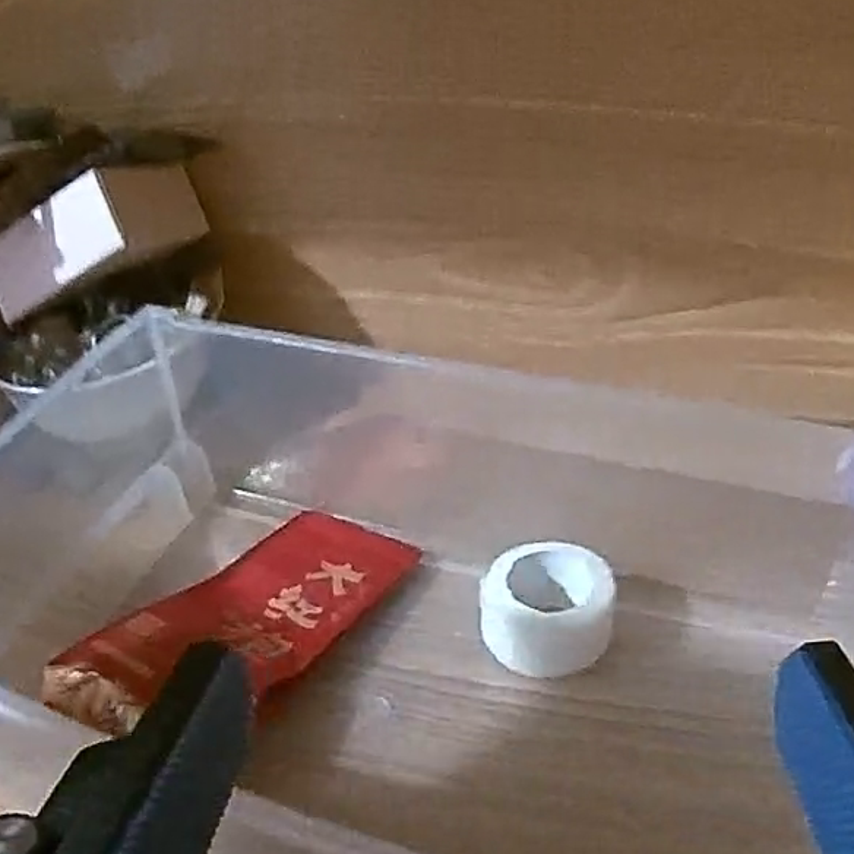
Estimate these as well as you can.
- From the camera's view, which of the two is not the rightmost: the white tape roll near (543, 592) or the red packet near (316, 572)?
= the red packet
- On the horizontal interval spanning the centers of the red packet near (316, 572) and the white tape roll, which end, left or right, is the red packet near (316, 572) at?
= left
